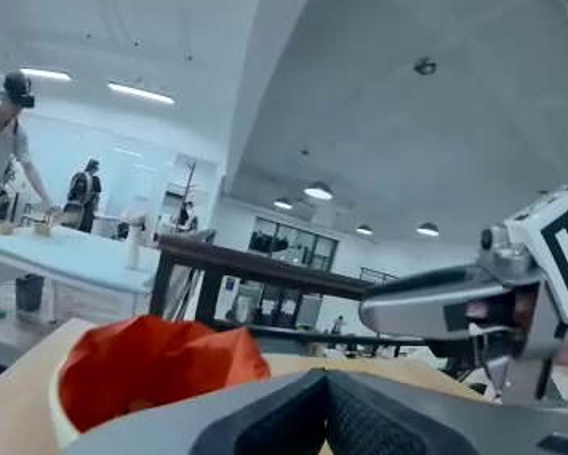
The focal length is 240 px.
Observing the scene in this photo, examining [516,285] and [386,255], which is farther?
[386,255]

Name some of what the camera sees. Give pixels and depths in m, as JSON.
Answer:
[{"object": "container", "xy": [157, 364], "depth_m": 0.210}]

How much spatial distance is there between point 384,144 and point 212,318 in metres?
4.14

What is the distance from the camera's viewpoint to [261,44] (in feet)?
4.28

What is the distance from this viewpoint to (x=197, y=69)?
370.3 centimetres

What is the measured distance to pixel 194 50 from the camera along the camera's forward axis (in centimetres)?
332.6

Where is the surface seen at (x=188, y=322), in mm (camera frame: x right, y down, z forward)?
(-103, 97, 239)

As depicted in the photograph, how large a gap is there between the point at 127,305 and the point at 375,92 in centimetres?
349.9

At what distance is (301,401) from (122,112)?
5.78m

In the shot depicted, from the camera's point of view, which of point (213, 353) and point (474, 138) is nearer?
point (213, 353)

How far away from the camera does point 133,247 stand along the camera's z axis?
1.10 metres

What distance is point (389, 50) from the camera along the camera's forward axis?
2270 mm

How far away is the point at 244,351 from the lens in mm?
210

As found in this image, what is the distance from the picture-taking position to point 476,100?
231.4 centimetres

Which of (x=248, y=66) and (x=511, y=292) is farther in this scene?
(x=248, y=66)

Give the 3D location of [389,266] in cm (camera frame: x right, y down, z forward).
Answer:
(300.2, 110.2, 639.9)

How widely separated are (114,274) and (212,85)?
403.3 centimetres

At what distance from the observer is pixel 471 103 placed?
7.857ft
